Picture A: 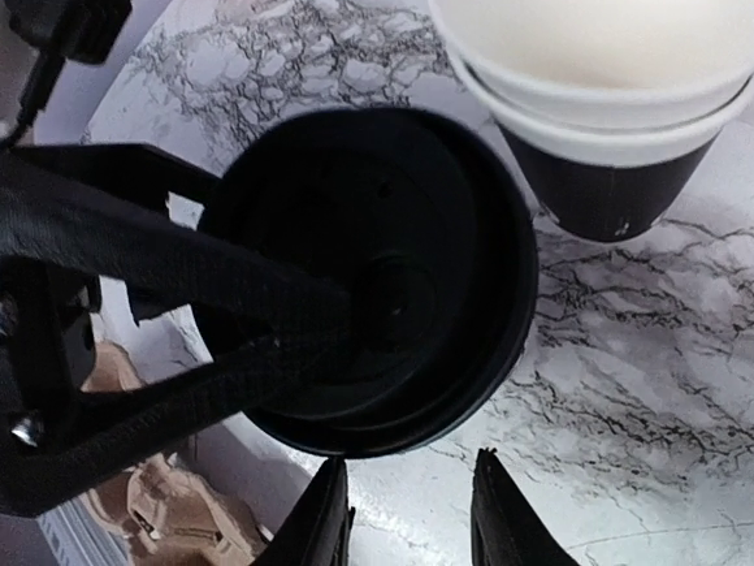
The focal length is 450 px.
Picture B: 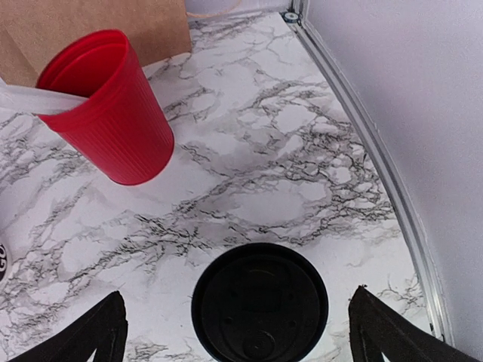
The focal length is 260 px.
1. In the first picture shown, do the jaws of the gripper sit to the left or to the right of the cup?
left
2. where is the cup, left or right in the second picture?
left
